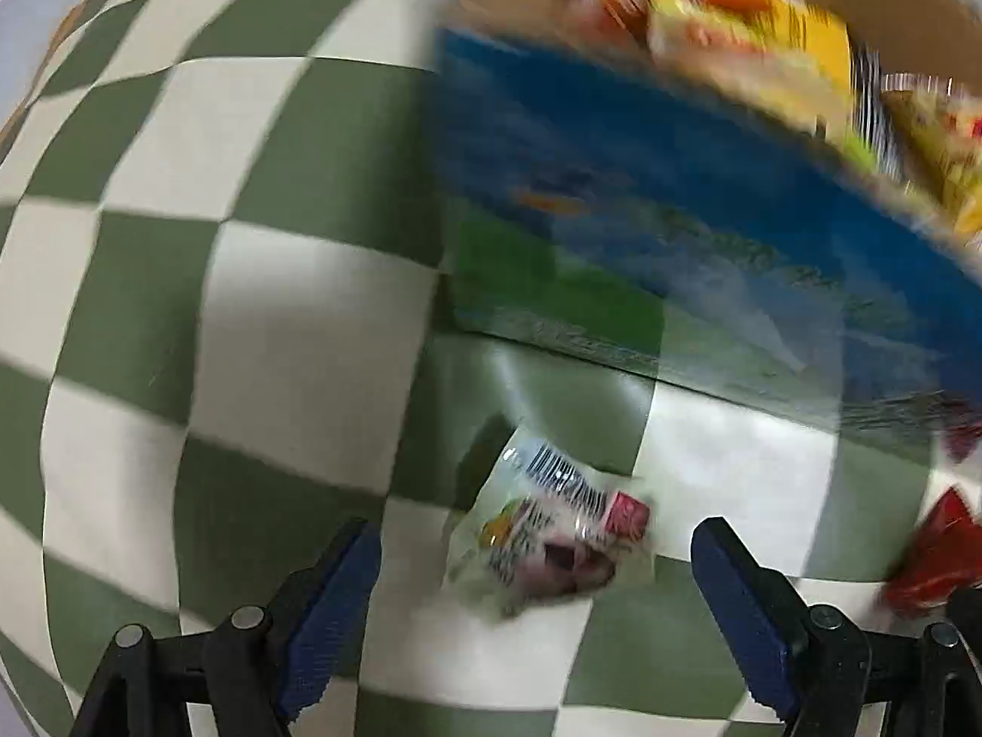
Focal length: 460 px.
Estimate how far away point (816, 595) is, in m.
0.145
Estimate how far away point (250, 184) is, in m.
0.122
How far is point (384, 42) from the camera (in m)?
0.132
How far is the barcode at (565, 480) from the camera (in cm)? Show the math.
Physical size ≈ 2.7 cm
Edge pixels: (533, 457), (605, 508)
Apparent size = √((605 - 533)² + (508 - 457)²) = 88 px
Distance = focal length × physical size / apparent size = 460 × 2.7 / 88 = 14.1 cm
